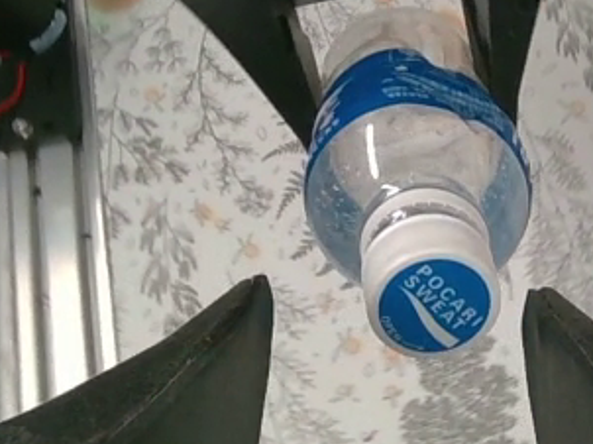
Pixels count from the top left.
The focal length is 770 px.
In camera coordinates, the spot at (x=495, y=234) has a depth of 19.8 centimeters.
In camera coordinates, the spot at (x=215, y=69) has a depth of 55.2 centimeters.
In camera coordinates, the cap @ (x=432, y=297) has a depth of 16.2 centimeters.
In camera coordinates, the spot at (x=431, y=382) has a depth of 45.3 centimeters.
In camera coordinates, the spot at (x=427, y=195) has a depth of 17.7 centimeters.
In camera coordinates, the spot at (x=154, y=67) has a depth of 55.9 centimeters.
